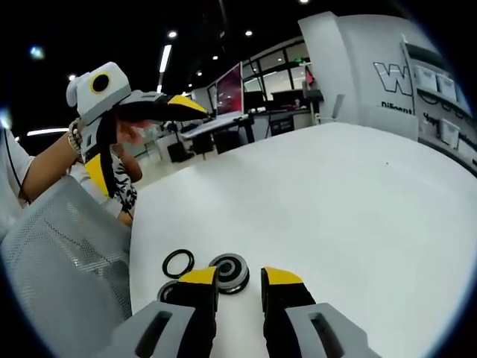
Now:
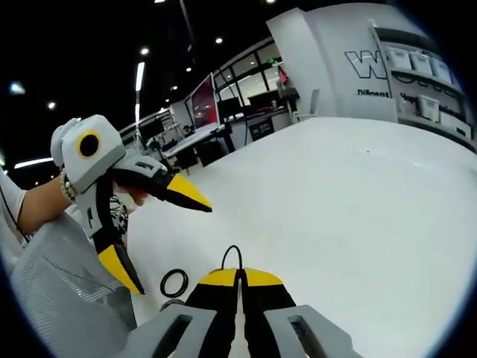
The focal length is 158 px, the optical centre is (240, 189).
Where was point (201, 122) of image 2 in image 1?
[223, 110]
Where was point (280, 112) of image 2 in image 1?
[302, 112]
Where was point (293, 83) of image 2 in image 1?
[318, 85]
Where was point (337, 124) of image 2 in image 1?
[358, 132]
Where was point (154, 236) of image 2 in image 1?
[162, 214]
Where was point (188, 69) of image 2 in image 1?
[215, 57]
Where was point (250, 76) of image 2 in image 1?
[276, 72]
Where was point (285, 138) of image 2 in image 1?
[305, 137]
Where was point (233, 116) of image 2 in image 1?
[255, 109]
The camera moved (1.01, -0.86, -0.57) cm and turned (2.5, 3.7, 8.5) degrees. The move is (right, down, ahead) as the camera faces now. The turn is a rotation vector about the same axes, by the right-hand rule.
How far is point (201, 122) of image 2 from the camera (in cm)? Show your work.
Match in image 1: (223, 110)
Lens distortion: too large to triangulate
Estimated depth ~ 72.1 cm
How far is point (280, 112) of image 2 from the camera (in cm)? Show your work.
Match in image 1: (302, 112)
Lens distortion: too large to triangulate
Estimated depth ~ 203.4 cm
